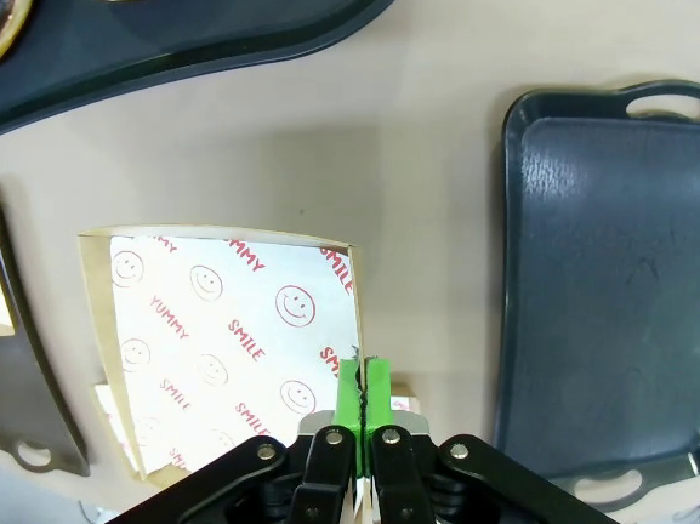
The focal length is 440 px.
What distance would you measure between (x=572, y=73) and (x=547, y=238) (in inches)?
4.98

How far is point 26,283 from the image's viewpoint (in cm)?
39.7

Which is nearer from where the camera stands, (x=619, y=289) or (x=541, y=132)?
(x=541, y=132)

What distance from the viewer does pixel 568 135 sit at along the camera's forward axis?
284 millimetres

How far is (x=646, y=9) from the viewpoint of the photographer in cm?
24.4

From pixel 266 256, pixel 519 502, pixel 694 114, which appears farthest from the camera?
pixel 694 114

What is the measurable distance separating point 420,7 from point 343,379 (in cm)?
26.3

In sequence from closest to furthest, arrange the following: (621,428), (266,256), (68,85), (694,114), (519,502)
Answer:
(519,502), (266,256), (694,114), (68,85), (621,428)

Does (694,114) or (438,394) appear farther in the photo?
(438,394)

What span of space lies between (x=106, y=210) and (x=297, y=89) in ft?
0.673

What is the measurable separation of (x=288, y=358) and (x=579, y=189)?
0.251 metres

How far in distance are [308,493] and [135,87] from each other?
1.129ft

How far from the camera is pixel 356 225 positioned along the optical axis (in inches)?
13.04

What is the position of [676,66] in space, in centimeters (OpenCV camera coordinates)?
(25.7, -15.6, 25.3)

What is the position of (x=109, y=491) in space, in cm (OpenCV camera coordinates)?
(-34.3, 32.5, 50.0)

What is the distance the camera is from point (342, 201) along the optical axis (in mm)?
327

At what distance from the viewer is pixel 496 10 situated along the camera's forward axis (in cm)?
26.6

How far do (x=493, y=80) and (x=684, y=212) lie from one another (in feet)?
0.638

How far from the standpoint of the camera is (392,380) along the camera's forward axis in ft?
1.220

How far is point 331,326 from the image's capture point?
15.6cm

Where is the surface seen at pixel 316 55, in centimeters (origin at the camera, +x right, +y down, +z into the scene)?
(-2.5, -14.9, 29.4)

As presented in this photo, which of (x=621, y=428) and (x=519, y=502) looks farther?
(x=621, y=428)

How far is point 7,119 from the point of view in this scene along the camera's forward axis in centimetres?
33.6
